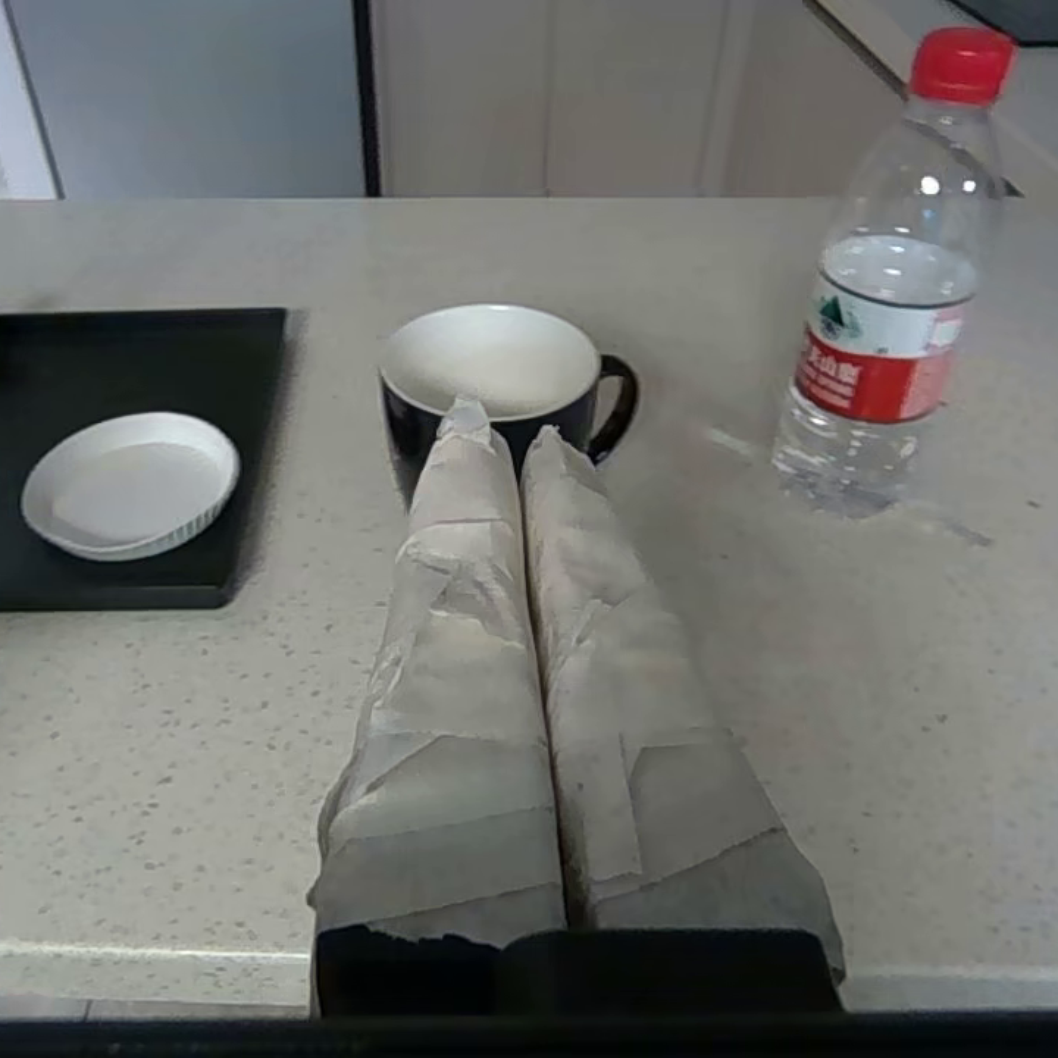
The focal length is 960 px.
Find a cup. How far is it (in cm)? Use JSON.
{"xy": [506, 354], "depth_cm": 41.7}
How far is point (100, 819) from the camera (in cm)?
34.3
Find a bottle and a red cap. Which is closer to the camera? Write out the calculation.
Bottle: at (917, 215), depth ≈ 35.6 cm
Red cap: at (963, 60), depth ≈ 32.2 cm
Depths: 32.2 < 35.6
Closer: red cap
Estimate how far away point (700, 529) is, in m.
0.443
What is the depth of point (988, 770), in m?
0.353
